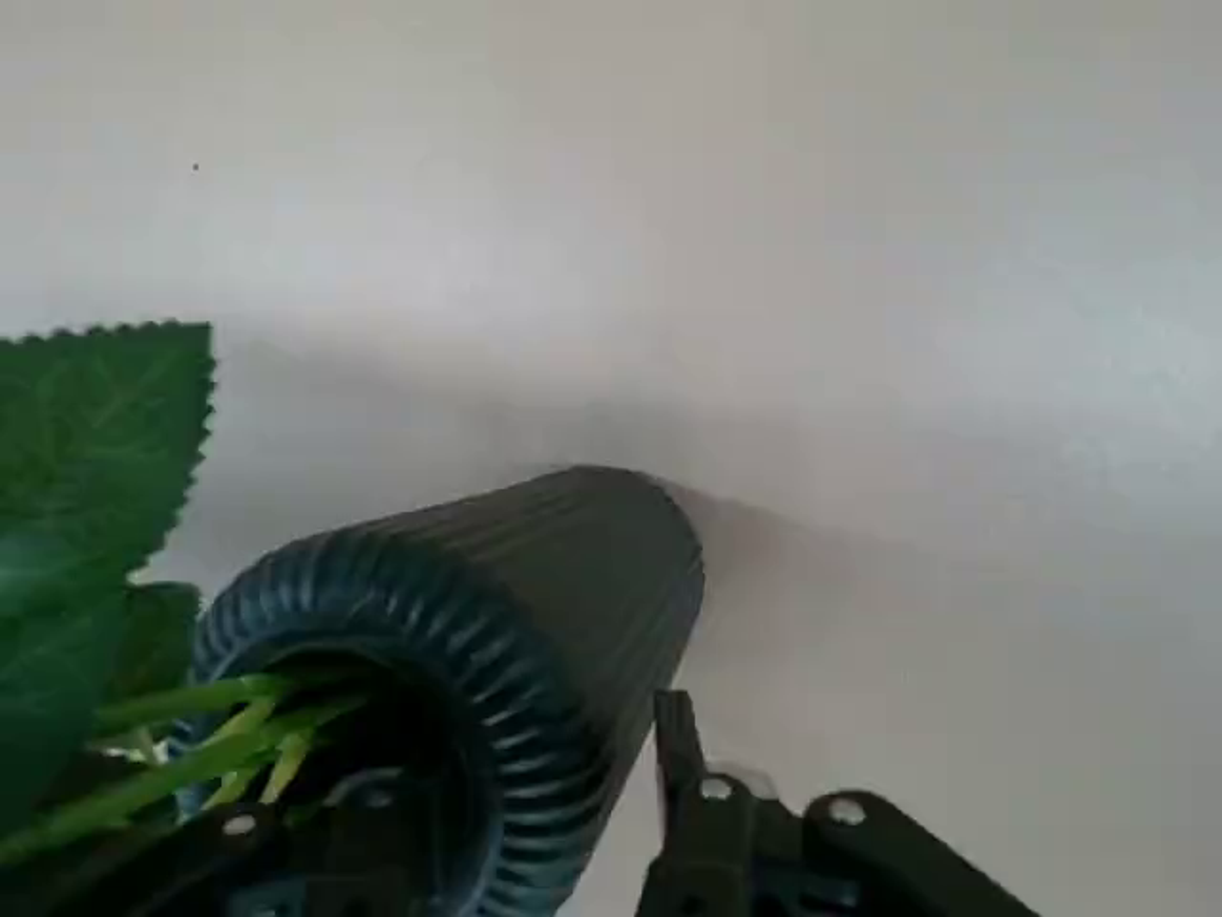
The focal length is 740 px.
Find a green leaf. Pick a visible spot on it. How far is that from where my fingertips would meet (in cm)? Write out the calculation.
Where the fingertips would meet: at (573, 721), depth ≈ 15.6 cm
Green leaf: at (104, 405), depth ≈ 10.8 cm
Ahead = object depth - fingertip depth = 10.8 - 15.6 = -4.8 cm
Right of the fingertips ≈ -6.7 cm
Down from the fingertips ≈ -6.3 cm
Distance = sqrt(ahead^2 + right^2 + down^2) = sqrt((-4.8)^2 + (-6.7)^2 + (-6.3)^2) = 10.4 cm
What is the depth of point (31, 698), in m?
0.106
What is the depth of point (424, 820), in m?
0.111
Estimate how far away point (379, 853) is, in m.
0.093
